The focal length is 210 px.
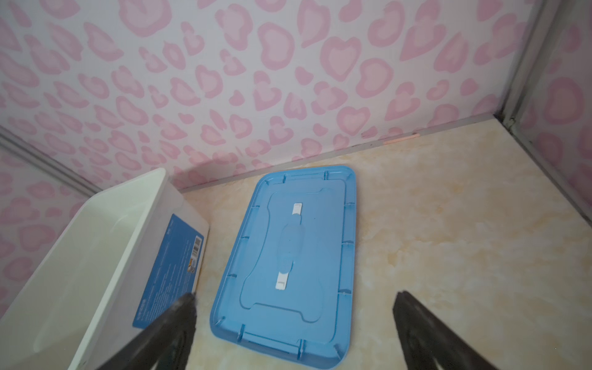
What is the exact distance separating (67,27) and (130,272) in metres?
0.440

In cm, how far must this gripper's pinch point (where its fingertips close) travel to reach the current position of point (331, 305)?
25.6

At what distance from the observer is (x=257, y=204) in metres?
0.496

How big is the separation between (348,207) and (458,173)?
198mm

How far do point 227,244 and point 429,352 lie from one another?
1.463 ft

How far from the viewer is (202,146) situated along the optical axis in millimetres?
565

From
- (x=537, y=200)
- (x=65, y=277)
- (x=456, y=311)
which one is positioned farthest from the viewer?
(x=65, y=277)

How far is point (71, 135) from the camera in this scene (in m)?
0.572

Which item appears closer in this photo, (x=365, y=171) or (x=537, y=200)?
(x=537, y=200)

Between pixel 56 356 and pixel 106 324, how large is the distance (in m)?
0.223

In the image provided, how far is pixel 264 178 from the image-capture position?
52.9 cm

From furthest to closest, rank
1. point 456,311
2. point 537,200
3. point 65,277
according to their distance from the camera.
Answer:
point 65,277, point 537,200, point 456,311

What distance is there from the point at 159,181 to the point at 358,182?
38.7cm

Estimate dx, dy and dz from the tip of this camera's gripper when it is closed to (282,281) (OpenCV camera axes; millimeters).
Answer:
(-20, 106, 269)

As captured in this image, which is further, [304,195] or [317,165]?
[317,165]

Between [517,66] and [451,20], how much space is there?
0.489 ft

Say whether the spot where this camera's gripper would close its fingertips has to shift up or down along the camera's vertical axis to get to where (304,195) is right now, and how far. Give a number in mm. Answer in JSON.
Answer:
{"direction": "up", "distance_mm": 30}

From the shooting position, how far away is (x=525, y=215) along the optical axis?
295 millimetres

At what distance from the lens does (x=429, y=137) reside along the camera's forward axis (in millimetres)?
433

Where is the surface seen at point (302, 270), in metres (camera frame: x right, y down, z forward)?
(0.014, 0.138, 0.362)

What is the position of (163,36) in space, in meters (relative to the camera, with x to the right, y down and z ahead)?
(-0.241, -0.259, 0.382)

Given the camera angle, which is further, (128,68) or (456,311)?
(128,68)

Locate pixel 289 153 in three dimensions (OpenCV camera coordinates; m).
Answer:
(-0.013, -0.082, 0.558)

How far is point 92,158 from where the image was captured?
24.96 inches

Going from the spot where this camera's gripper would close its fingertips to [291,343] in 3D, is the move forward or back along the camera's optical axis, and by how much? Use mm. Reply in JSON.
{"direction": "forward", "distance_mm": 212}

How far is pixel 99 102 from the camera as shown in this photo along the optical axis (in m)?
0.492

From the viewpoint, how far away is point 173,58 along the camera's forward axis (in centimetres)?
40.9
